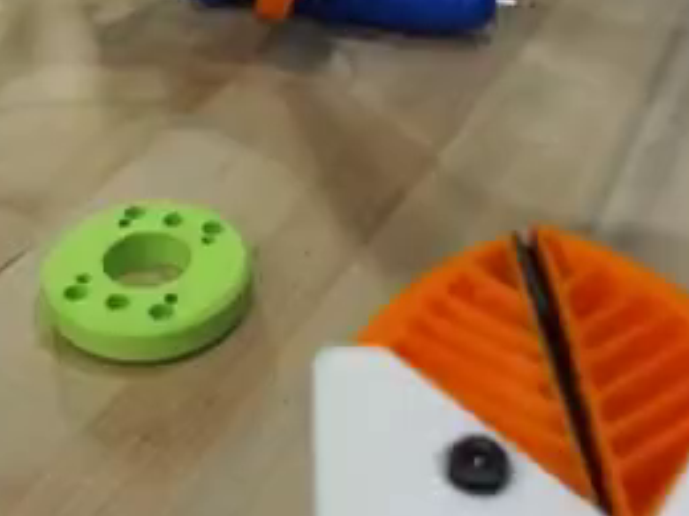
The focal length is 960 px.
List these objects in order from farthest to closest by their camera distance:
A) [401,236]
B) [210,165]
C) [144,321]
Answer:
[210,165] → [401,236] → [144,321]

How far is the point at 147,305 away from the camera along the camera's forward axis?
390 millimetres

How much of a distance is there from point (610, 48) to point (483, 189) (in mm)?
190

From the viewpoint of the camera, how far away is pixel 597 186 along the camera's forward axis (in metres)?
0.509

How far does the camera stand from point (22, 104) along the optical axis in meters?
0.542

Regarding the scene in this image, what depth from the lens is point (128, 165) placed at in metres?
0.500

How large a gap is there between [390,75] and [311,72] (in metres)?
0.049

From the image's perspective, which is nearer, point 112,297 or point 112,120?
point 112,297

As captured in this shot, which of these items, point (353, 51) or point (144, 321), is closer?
point (144, 321)

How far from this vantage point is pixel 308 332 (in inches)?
16.24

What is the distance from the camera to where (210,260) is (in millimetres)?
412

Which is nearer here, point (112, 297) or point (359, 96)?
point (112, 297)

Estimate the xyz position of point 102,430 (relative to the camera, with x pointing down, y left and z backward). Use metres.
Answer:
(0.065, 0.092, -0.366)

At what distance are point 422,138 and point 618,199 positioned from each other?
109 millimetres

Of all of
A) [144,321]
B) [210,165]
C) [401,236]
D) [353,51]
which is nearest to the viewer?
[144,321]

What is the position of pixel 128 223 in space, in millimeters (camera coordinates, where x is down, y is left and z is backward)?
(-16, 98, -433)

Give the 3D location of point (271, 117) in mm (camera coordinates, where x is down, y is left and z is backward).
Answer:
(-80, 42, -544)

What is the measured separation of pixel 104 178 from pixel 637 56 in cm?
34.9

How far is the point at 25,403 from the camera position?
1.227 feet

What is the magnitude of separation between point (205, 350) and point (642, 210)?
237mm

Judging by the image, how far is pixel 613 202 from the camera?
19.67 inches

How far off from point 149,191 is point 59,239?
7.1cm

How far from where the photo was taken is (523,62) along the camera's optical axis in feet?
1.998
